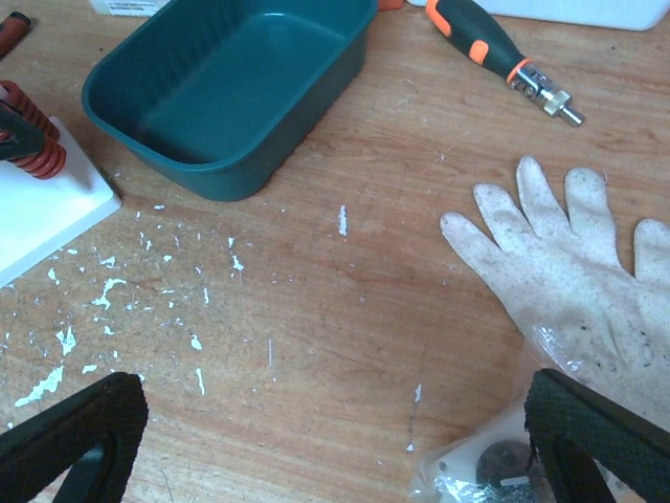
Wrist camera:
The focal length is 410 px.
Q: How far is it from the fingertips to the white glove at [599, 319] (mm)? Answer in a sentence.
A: The white glove at [599, 319] sits 254 mm from the gripper's fingertips.
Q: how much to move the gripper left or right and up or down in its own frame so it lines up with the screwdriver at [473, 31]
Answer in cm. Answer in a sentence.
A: The sideways and vertical offset from the gripper's axis to the screwdriver at [473, 31] is 12.3 cm right and 8.4 cm up.
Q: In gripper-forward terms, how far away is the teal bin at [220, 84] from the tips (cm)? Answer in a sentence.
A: The gripper's remaining advance to be level with the teal bin at [220, 84] is 34.9 cm.
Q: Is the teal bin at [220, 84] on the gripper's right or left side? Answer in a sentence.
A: The side of the gripper that the teal bin at [220, 84] is on is the left.
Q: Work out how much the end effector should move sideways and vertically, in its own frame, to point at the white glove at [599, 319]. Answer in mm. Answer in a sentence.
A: Aligning the claw with the white glove at [599, 319] in the gripper's frame takes 178 mm right and 93 mm down.
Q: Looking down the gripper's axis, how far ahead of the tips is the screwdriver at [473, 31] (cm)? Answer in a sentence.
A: Counting only the direction the gripper points, the screwdriver at [473, 31] is ahead of the jaw tips by 35.1 cm.
